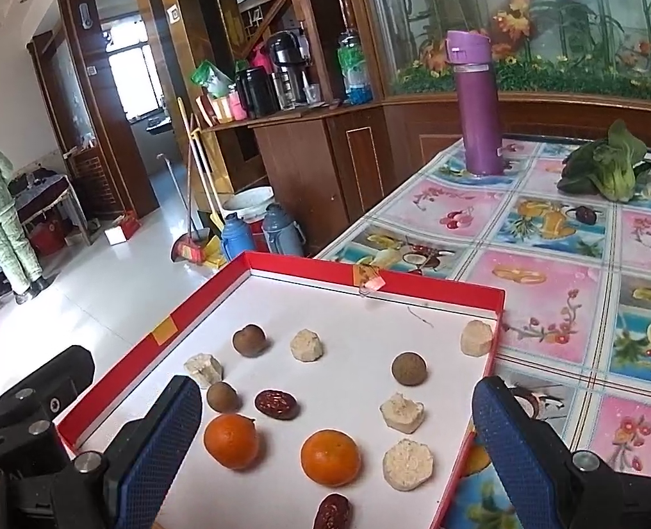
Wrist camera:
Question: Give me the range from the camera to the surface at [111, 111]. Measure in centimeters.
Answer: ~309.1cm.

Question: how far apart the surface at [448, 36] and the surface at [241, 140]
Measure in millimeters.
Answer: ~1846mm.

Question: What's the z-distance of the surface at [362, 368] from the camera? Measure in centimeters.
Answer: ~28.1cm.

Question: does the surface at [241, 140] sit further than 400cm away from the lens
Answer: No.

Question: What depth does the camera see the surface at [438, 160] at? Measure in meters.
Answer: ~0.611m.

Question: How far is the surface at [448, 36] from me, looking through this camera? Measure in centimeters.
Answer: ~48.6cm.

